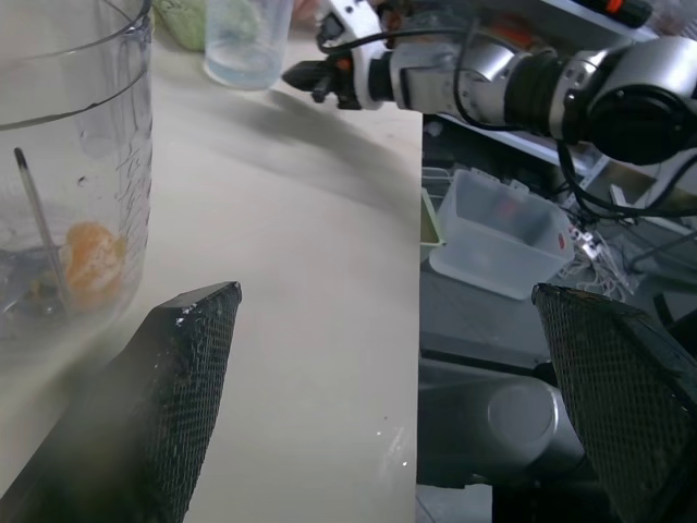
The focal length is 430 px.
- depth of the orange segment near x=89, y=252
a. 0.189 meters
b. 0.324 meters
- a. 0.189 meters
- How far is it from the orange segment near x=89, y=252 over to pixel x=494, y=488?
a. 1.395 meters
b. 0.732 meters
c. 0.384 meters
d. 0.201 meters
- c. 0.384 meters
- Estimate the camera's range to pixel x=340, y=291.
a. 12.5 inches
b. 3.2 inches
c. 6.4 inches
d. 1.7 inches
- a. 12.5 inches
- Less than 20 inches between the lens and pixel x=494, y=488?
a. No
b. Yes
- b. Yes
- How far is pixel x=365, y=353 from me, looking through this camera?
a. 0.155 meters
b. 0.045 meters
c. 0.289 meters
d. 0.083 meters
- c. 0.289 meters
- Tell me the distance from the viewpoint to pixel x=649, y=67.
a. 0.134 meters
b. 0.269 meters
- b. 0.269 meters
